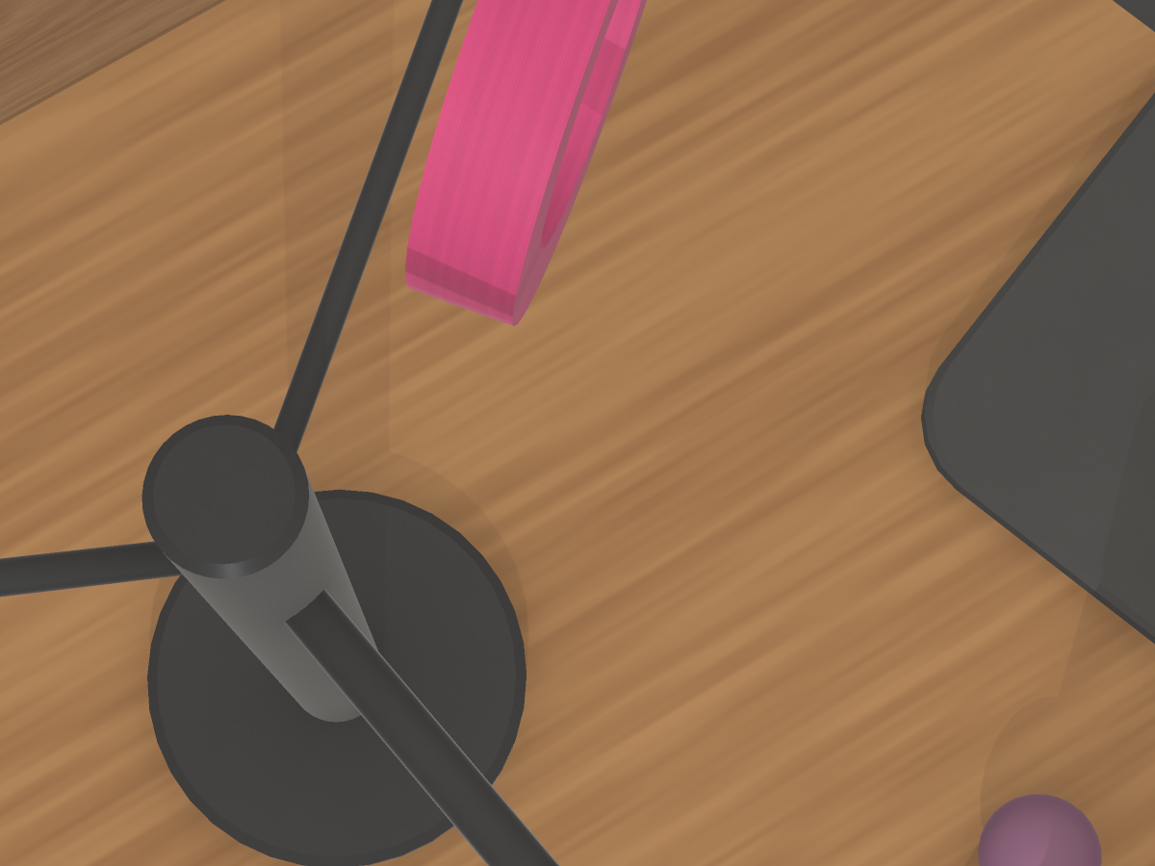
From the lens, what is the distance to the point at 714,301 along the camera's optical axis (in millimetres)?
704

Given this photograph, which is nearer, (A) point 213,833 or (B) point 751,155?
(A) point 213,833

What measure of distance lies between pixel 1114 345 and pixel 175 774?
29.1 centimetres

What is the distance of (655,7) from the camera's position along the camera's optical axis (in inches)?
28.36

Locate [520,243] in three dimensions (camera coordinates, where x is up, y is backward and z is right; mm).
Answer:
(38, -482, -11)

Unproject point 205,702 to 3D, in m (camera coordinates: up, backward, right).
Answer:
(-0.074, -0.662, -0.102)

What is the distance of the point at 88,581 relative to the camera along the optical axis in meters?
0.41

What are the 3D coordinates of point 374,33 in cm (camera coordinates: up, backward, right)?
(11.8, -71.5, -6.0)

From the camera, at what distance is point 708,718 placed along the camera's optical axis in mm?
680

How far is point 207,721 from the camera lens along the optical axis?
0.66 metres

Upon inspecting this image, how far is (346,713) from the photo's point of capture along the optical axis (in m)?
0.64

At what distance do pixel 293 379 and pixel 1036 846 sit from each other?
12.17 inches

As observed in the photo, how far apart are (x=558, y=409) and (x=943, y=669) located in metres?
0.13

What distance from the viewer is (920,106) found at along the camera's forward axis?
71.8 centimetres

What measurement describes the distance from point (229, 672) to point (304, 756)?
0.03 m

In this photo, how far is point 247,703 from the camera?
2.172 ft

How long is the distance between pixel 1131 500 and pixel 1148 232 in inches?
3.13

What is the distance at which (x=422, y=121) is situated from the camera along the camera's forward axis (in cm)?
71.1

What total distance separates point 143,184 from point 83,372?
58 millimetres
